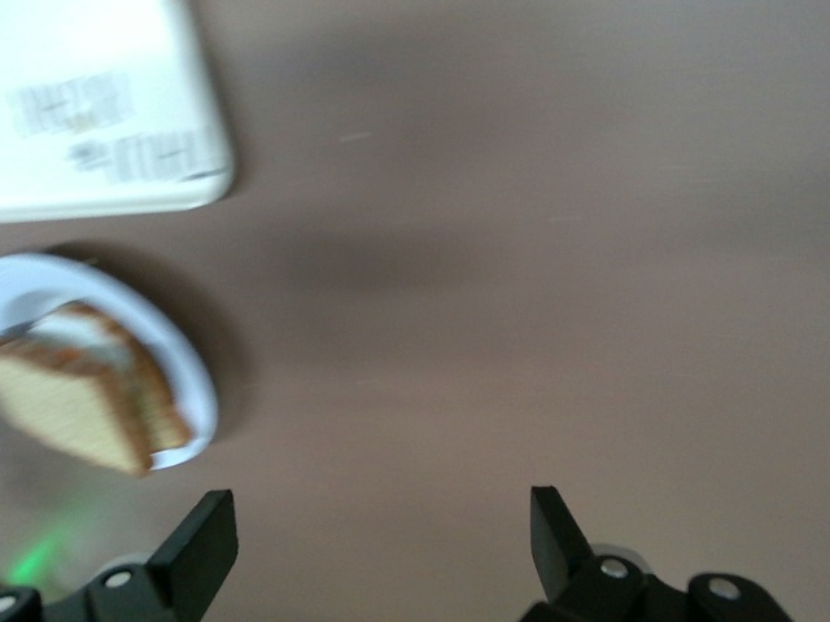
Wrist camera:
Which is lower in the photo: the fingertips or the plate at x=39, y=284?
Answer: the fingertips
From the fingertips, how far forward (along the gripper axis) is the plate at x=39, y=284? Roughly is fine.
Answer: 9 inches
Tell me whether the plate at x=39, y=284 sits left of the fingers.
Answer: yes
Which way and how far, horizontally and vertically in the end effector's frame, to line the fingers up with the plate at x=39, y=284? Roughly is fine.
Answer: left: 11 inches and up: 2 inches
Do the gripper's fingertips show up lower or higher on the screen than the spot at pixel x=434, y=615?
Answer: higher
